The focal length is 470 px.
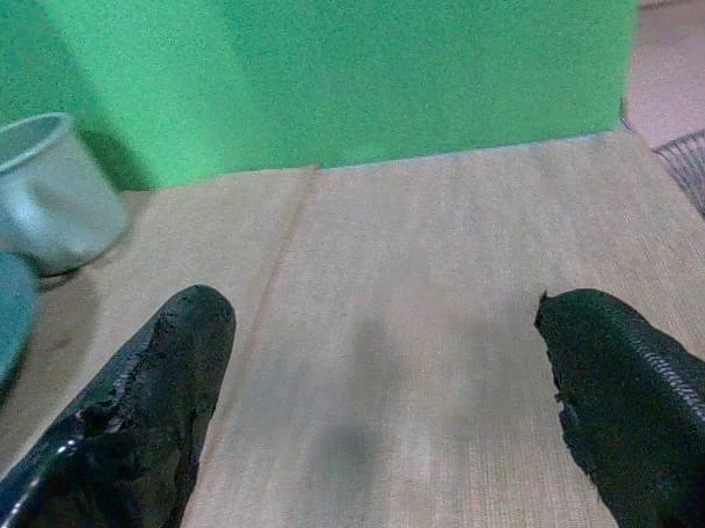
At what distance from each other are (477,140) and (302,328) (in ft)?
0.563

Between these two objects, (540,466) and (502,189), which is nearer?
(540,466)

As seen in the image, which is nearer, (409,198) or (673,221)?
(673,221)

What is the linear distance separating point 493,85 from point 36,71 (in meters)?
0.307

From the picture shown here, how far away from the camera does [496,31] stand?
0.848 ft

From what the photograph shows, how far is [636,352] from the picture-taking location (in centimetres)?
7.1

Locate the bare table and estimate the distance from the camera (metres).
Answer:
(447,292), 0.228 metres

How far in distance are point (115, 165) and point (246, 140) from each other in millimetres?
115

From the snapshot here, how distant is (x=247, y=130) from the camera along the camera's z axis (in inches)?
12.91

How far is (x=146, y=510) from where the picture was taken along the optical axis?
0.064m

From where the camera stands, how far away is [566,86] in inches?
10.76

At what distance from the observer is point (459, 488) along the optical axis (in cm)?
16.2

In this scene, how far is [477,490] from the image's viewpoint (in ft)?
0.525

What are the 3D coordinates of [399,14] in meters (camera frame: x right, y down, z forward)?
(0.026, -0.139, 0.260)

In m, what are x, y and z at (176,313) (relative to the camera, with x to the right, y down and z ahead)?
(-0.031, 0.009, 0.082)

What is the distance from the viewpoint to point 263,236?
293mm

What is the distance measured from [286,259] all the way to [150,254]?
101 mm

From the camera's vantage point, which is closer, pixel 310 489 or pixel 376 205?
pixel 310 489
